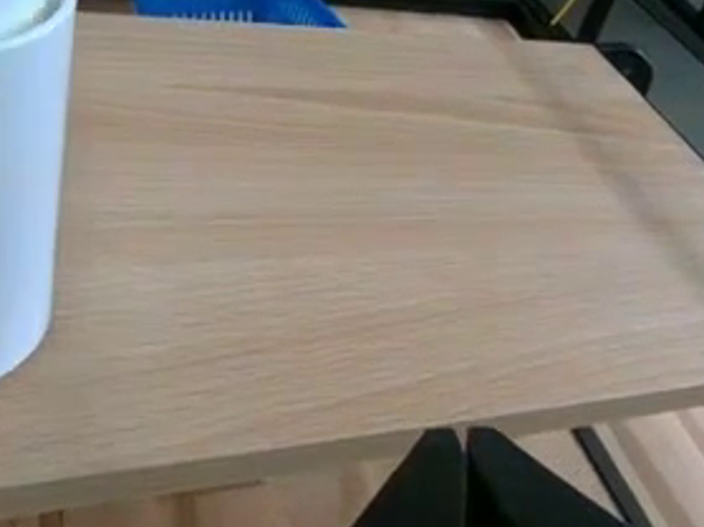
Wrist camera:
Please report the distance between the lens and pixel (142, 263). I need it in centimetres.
21.8

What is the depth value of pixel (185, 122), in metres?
0.272

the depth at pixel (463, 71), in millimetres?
341

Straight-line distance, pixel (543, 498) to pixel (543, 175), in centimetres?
22.5

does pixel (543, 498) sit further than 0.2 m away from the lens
No

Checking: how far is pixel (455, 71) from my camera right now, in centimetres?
34.0

